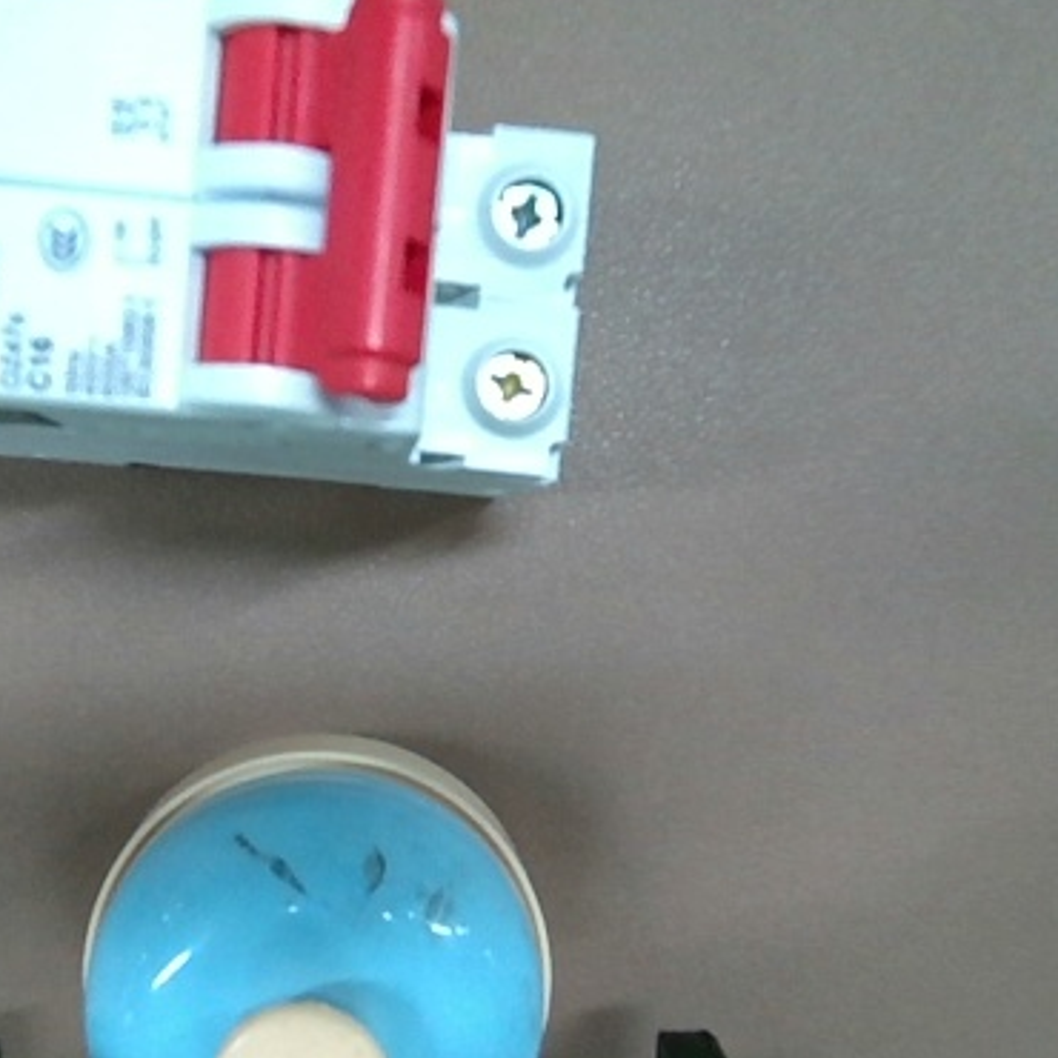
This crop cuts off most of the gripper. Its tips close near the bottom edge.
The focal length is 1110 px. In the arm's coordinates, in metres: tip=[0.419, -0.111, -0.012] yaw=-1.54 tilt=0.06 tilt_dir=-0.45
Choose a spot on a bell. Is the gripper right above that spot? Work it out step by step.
Bell: at (313, 1036)
Going straight down, the gripper lands at: (330, 1056)
Error right in the image ≈ 0.000 m
Error up in the image ≈ 0.020 m
Image right, in the arm's axes = (cos(yaw), sin(yaw)) = (cos(-1.54), sin(-1.54)) = (0.031, -1.000)
Image up, in the arm's axes = (-sin(yaw), cos(yaw)) = (1.000, 0.031)
Move = error right × image right + error up × image up = 0.000 × (0.031, -1.000) + 0.020 × (1.000, 0.031) = (0.020, 0.001) m
Target = tip + move = (0.419, -0.111) + (0.020, 0.001) = (0.439, -0.110) m
Length of the move = √(0.020² + 0.001²) = 0.02002 m
Lined up (within 0.02 m)? 0.02002 ≥ 0.02, so no
